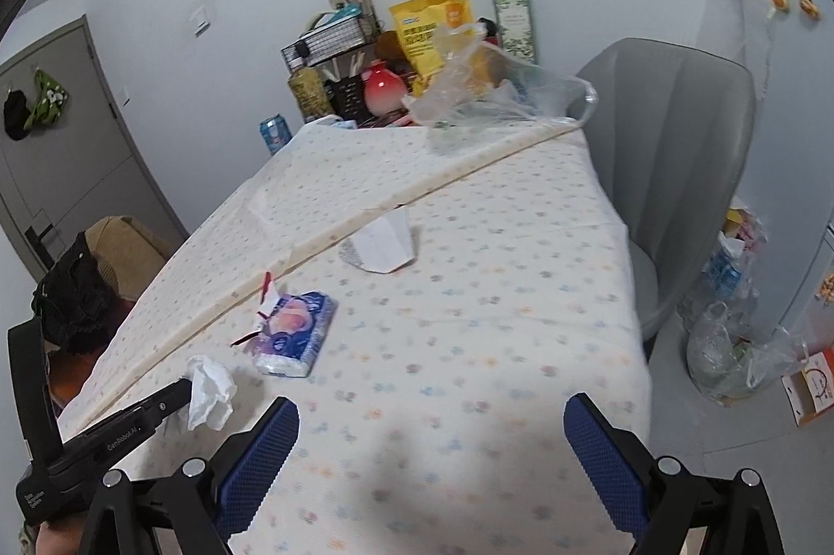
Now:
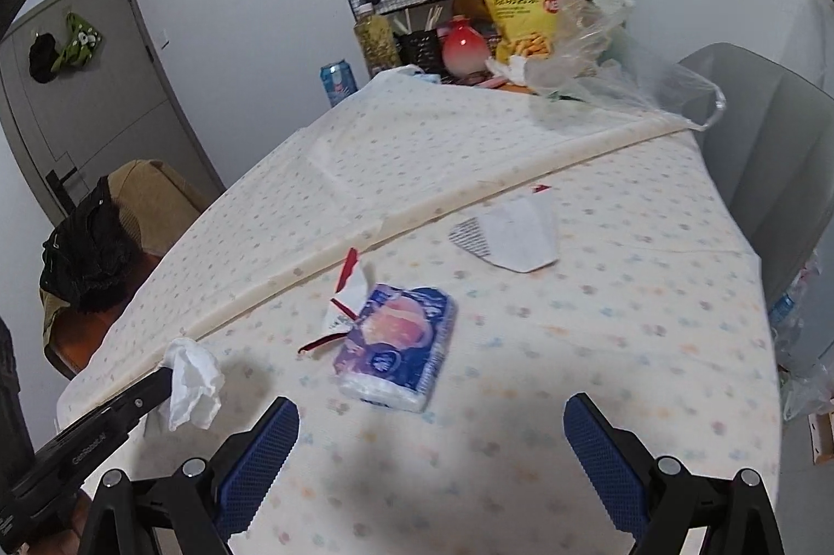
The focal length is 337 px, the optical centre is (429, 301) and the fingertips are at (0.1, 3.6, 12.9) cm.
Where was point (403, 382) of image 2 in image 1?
[292, 355]
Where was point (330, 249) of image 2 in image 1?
[256, 275]
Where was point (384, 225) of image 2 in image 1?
[292, 253]
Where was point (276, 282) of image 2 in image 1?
[220, 304]
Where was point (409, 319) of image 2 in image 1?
[298, 314]
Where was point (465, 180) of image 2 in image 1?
[356, 210]
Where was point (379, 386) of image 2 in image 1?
[279, 361]
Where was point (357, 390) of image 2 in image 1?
[266, 366]
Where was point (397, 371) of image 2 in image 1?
[288, 348]
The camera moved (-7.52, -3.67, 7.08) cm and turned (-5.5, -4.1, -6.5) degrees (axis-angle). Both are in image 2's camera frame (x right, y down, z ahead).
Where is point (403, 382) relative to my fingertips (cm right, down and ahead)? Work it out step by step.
Match in image 1: (292, 355)
Lens distortion: too large to triangulate
Depth ≈ 17.5 cm
Right of the camera = (x - centre x) × depth / focal length = (403 - 429) × 17.5 / 337 = -1.4 cm
Down from the camera = (y - centre y) × depth / focal length = (382 - 301) × 17.5 / 337 = 4.2 cm
Offset = (right, down, depth) - fingertips = (-1.4, 4.2, 17.5) - (0.1, 3.6, 12.9) = (-1.5, 0.6, 4.6) cm
Between the fingers? no
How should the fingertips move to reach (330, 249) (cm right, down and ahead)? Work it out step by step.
Match in image 1: (256, 275)
Lens distortion: too large to triangulate
Depth ≈ 26.2 cm
Right of the camera ≈ -8.0 cm
Down from the camera ≈ -4.2 cm
Offset = (right, down, depth) - fingertips = (-8.0, -4.2, 26.2) - (0.1, 3.6, 12.9) = (-8.1, -7.8, 13.3) cm
Between the fingers? no
